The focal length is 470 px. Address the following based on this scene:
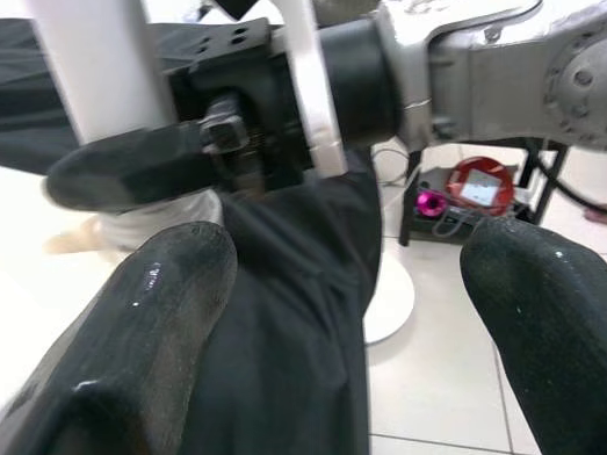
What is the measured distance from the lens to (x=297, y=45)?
0.137 m

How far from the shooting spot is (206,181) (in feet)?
0.512

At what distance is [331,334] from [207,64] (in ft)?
0.401

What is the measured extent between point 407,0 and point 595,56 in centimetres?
6.1

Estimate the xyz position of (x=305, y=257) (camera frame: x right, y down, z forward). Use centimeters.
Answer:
(0.2, 1.4, 23.7)

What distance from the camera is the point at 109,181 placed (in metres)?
0.151

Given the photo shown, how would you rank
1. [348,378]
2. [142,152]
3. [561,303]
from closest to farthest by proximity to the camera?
[561,303] < [142,152] < [348,378]

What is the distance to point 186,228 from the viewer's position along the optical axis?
0.094 meters

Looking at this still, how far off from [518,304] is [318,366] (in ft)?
0.425

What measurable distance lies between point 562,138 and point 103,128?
0.503ft

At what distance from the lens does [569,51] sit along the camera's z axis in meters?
0.142

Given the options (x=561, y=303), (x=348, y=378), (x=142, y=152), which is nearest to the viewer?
(x=561, y=303)

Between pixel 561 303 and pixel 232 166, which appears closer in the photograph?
pixel 561 303

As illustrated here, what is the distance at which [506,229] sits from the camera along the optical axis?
88mm

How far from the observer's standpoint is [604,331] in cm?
6.1

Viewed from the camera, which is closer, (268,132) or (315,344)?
(268,132)

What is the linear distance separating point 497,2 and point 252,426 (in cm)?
16.7

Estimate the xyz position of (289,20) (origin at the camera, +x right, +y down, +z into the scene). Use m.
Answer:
(-0.004, -0.059, 0.133)

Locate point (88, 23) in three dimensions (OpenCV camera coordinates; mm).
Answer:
(-62, -59, 135)

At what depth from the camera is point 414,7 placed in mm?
154

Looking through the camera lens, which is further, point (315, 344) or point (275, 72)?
point (315, 344)

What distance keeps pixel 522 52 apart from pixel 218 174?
0.337 feet

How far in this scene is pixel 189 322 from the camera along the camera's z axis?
74 mm
